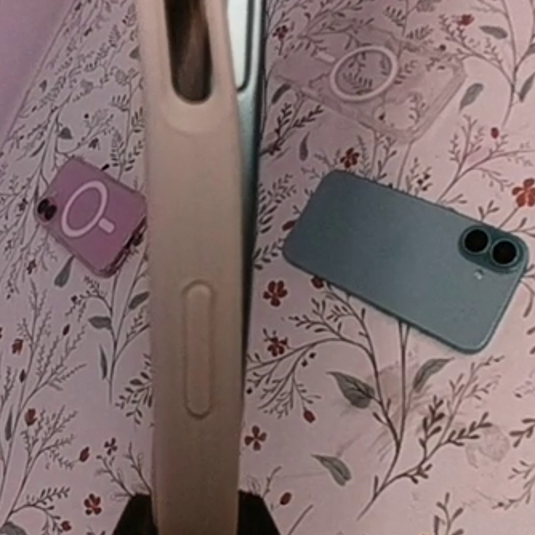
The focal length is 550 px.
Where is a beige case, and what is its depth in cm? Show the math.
Location: (193, 152)
Endpoints: (150, 242), (241, 238)
Apparent size = sqrt((241 - 150)^2 + (242 - 238)^2) = 91 px
Real size: about 1.1 cm
Depth = focal length * real size / apparent size = 550 * 1.1 / 91 = 6.6 cm
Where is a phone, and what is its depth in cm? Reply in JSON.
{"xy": [442, 271], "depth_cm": 28.3}
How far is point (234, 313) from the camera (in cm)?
6.8
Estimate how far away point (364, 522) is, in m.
0.252
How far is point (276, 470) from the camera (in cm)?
29.3
